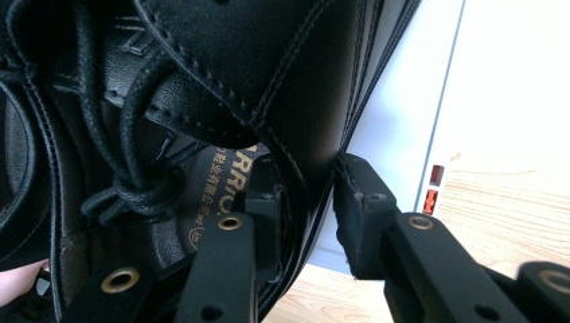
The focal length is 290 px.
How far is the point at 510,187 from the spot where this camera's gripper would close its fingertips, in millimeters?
268

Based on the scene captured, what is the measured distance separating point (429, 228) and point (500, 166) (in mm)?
270

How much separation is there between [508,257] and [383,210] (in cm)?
30.7

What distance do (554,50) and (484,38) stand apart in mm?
54

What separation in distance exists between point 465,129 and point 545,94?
0.217ft

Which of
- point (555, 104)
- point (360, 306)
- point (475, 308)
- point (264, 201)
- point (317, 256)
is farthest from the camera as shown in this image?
point (360, 306)

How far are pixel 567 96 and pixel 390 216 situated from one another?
0.288 meters

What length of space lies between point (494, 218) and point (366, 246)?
0.284 meters

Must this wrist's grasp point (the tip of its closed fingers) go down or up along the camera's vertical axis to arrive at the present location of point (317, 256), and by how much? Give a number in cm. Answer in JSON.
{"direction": "down", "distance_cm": 4.6}

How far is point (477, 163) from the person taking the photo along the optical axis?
0.284 m

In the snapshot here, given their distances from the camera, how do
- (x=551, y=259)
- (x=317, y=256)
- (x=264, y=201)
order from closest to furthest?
(x=264, y=201)
(x=317, y=256)
(x=551, y=259)

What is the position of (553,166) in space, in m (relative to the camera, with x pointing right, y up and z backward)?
(0.245, -0.005, -0.265)

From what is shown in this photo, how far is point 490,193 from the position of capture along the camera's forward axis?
0.939ft

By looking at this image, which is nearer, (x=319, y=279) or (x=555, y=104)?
(x=555, y=104)

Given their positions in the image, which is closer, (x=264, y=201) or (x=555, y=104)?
(x=264, y=201)

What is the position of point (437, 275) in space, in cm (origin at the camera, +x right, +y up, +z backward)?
(2.9, -2.2, -5.6)

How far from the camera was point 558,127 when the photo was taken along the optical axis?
258mm

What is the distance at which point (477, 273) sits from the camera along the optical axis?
0.056 m

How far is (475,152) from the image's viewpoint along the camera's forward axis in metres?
0.283

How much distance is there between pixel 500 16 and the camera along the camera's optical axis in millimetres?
255

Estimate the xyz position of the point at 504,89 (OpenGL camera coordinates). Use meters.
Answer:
(0.201, 0.065, -0.265)

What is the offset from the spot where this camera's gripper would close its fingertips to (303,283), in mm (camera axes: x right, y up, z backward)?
(15, -147, -254)

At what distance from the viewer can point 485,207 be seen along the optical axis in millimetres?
290

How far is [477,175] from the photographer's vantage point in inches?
11.28

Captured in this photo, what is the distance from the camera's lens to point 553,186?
267 millimetres

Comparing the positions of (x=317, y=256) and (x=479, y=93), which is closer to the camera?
(x=317, y=256)

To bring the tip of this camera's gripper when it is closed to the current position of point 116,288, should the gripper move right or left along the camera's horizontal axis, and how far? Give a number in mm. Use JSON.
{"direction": "left", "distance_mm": 41}
